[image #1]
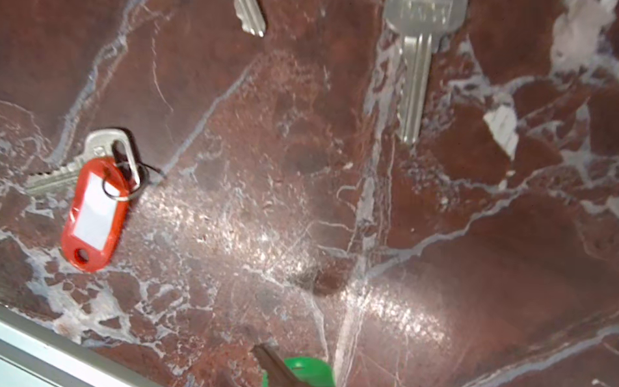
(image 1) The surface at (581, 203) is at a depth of 150 millimetres.
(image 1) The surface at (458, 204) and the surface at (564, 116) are 42 millimetres apart.
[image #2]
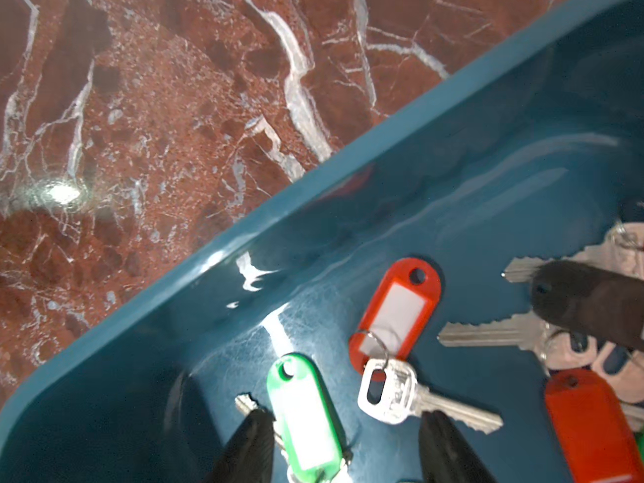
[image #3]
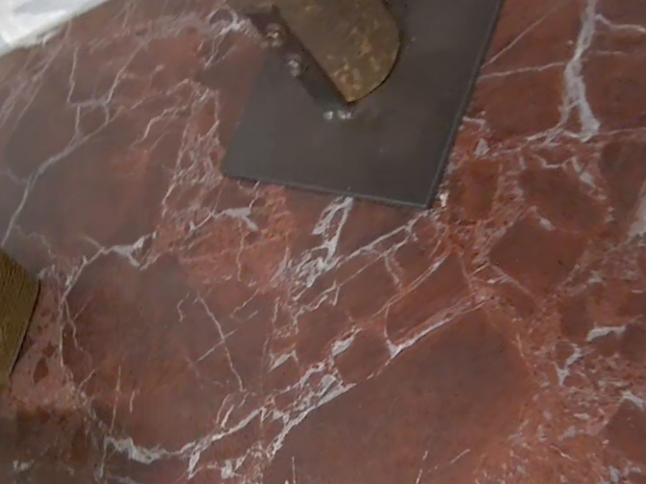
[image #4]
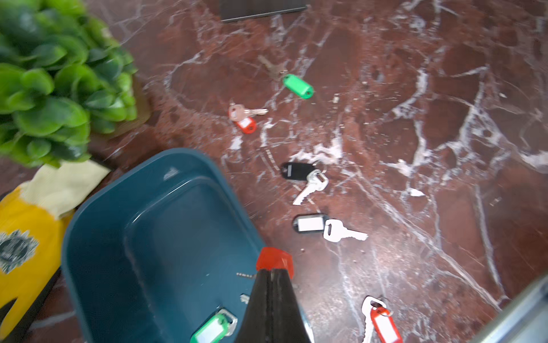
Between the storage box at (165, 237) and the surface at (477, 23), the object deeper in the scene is the surface at (477, 23).
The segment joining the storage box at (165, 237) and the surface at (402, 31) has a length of 452 millimetres.
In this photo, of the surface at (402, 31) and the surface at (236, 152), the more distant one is the surface at (402, 31).
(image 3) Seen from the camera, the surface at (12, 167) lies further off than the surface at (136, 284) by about 117 millimetres.
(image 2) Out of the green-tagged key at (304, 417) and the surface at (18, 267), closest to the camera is the green-tagged key at (304, 417).
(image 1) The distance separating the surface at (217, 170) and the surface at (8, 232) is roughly 101 millimetres.
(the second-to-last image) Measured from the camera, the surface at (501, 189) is 313 millimetres away.
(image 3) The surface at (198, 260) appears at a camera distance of 389 millimetres.
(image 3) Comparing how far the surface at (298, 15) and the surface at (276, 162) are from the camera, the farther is the surface at (276, 162).
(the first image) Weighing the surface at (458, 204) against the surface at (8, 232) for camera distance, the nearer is the surface at (458, 204).
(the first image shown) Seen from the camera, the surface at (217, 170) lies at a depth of 168 millimetres.
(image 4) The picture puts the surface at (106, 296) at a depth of 185 millimetres.
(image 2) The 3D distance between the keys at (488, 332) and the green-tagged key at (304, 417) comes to 78 millimetres.
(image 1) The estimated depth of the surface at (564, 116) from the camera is 146 millimetres.
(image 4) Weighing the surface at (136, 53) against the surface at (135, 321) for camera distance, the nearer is the surface at (135, 321).
